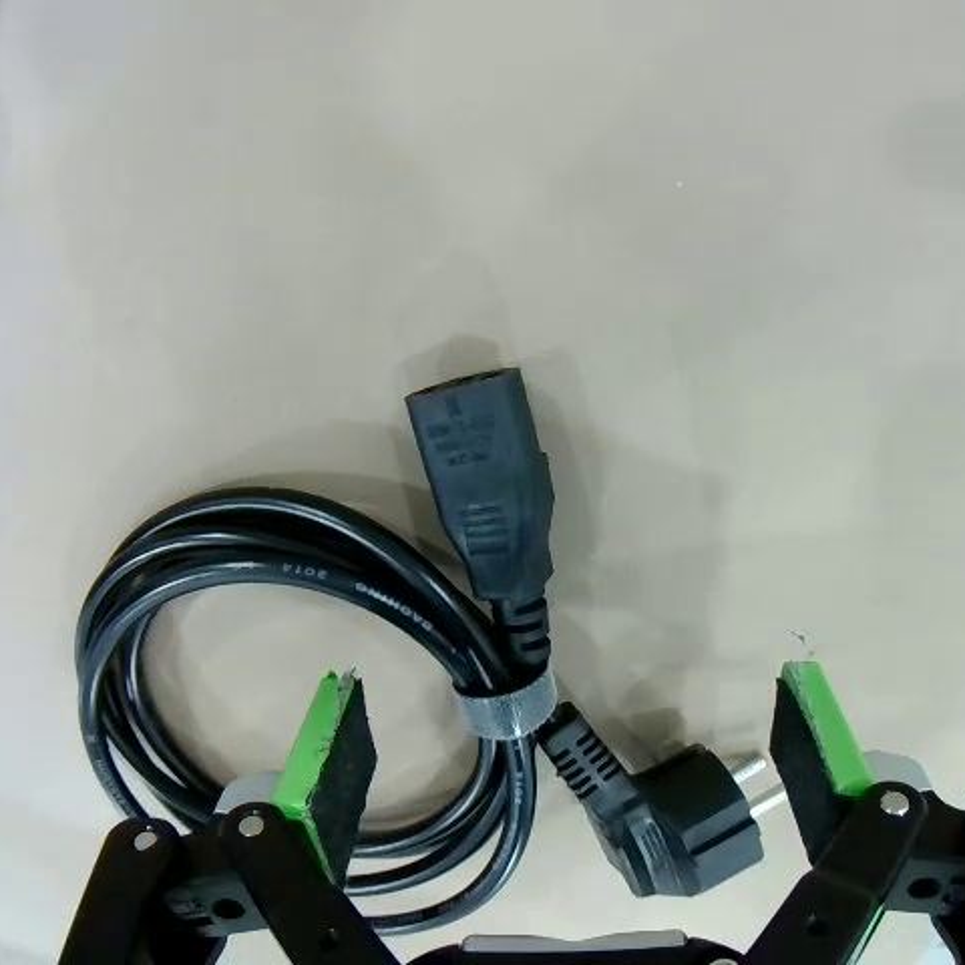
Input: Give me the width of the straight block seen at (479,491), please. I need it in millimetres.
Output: Around 23 mm.
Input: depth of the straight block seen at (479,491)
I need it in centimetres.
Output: Around 13.7 cm.
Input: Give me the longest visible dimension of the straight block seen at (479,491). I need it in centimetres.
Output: Around 4.7 cm.
